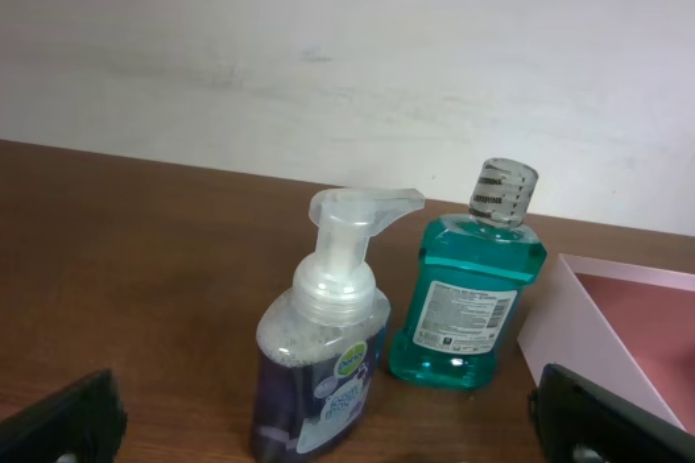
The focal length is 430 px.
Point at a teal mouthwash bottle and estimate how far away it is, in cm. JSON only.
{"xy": [482, 252], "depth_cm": 25.6}
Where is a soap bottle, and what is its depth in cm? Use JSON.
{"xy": [323, 322], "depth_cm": 20.5}
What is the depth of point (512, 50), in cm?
52.3
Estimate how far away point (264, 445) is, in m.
0.243
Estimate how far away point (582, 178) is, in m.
0.604
